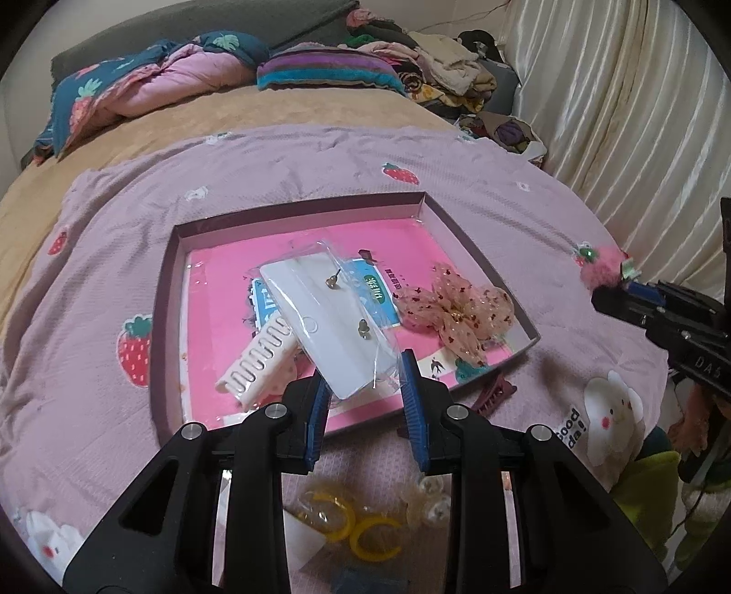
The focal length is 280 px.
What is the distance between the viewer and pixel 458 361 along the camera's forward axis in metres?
0.227

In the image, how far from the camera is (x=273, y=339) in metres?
0.177

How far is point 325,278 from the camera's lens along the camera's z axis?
125 millimetres

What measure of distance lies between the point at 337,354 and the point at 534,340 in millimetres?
188

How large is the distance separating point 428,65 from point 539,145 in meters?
0.792

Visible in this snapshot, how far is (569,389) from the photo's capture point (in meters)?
0.219

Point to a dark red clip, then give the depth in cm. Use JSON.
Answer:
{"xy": [496, 393], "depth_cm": 19.3}

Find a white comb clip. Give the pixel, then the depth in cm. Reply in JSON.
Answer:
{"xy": [258, 361], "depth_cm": 16.8}

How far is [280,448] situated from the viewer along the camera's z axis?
2.61 inches

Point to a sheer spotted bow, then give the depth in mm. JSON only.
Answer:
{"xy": [457, 315], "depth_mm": 232}

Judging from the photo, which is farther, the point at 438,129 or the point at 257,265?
the point at 438,129

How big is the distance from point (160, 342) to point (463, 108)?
189.7 centimetres

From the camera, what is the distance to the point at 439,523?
0.423 feet

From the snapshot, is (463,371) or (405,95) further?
(405,95)

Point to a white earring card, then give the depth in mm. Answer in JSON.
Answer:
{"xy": [327, 320], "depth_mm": 114}

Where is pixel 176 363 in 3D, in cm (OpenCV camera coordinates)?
(-15.2, 5.8, 18.5)

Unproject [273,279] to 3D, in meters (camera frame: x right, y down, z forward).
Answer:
(-0.041, -0.005, 0.121)

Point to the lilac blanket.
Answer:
(92, 274)

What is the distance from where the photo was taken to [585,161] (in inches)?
40.35

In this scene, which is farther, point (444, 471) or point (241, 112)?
point (241, 112)

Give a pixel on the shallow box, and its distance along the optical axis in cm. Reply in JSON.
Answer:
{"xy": [167, 302], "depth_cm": 20.0}

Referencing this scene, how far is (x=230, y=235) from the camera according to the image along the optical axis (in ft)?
0.904

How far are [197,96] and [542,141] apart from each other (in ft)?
5.994
